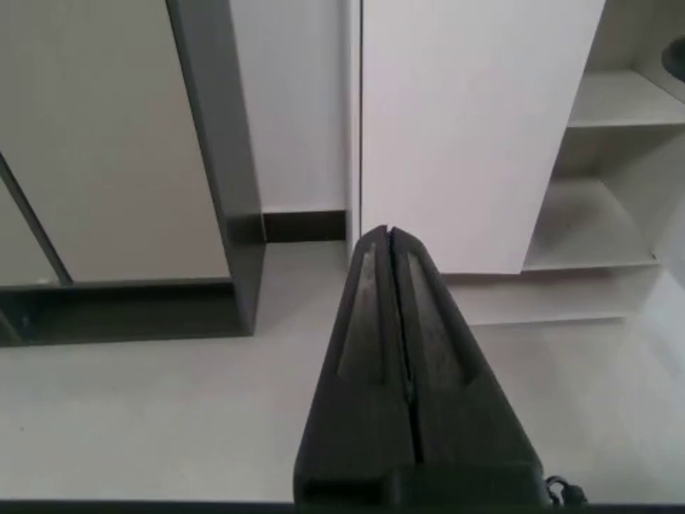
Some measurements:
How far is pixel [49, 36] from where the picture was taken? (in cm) 47.2 cm
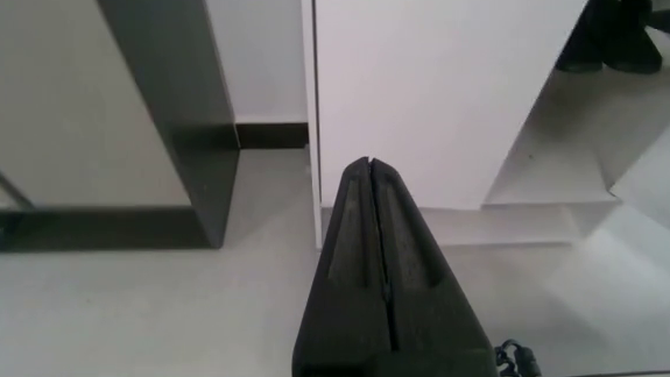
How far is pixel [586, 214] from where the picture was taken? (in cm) 66.3 cm
